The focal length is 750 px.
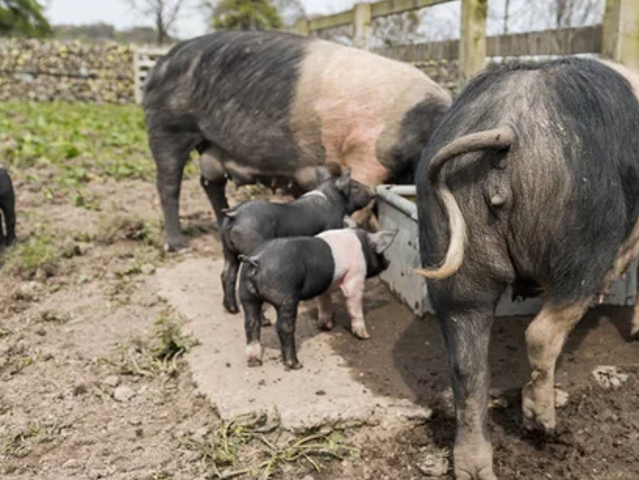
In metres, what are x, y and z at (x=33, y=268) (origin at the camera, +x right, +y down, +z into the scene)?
(-1.79, 0.18, 4.83)

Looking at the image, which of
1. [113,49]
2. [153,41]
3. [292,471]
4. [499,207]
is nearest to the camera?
[499,207]

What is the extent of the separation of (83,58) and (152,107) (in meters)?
15.2

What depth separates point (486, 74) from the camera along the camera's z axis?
2.52 m

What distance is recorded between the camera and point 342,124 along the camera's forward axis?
456cm

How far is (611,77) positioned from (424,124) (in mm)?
1790

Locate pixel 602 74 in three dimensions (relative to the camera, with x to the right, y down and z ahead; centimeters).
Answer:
(100, -59, 262)

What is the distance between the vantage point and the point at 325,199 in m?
4.23

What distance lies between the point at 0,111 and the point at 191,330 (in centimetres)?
1107

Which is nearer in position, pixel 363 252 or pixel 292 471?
pixel 292 471

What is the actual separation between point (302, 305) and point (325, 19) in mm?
6911

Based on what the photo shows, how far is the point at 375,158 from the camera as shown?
4.53m

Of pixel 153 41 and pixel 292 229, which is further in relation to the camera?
pixel 153 41

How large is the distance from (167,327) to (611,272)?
217cm

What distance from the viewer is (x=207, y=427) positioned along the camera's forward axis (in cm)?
289

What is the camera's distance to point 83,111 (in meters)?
14.7

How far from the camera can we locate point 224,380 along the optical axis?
3.19 metres

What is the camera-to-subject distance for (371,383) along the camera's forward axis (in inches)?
123

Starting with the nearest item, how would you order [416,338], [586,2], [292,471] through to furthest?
[292,471] < [416,338] < [586,2]

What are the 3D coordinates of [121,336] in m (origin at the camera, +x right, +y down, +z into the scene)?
(-1.01, 0.49, 3.89)

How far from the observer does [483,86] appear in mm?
2451

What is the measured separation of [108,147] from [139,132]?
6.49ft

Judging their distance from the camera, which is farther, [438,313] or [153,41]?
[153,41]
